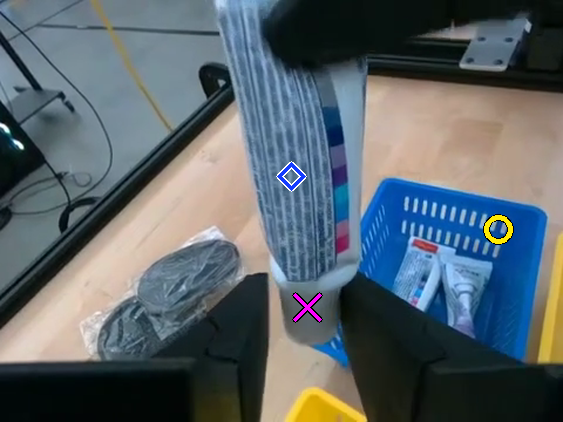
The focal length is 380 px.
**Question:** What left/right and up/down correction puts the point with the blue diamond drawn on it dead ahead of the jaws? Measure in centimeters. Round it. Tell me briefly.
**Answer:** Translate 0 centimetres to the left and 4 centimetres up.

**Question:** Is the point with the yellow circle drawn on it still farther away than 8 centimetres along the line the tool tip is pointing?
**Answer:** yep

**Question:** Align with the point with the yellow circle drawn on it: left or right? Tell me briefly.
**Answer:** right

